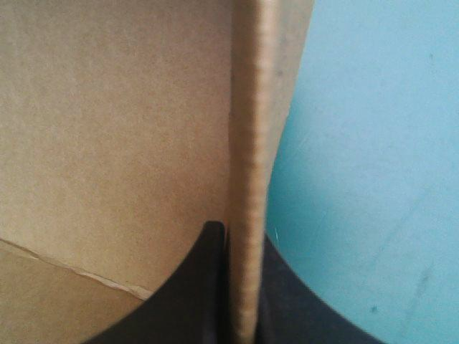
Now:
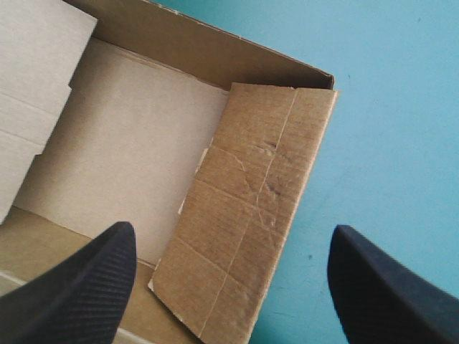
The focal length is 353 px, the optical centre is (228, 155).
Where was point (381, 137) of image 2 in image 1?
out of view
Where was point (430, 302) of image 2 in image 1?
on the gripper
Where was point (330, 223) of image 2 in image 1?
[404, 263]
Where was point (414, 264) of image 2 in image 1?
out of view
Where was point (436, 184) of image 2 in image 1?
out of view
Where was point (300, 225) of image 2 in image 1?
[359, 265]
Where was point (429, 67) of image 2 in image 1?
out of view
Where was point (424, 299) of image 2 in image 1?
on the gripper
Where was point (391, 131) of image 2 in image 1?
out of view
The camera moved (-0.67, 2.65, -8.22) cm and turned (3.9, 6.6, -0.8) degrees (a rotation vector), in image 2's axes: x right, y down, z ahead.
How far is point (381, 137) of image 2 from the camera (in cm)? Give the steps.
Match in image 1: out of view, so can't triangulate
Estimated depth ≈ 32.7 cm
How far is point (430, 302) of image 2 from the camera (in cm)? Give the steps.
Match in image 1: it moves with the camera, so can't triangulate
Estimated depth ≈ 7.5 cm
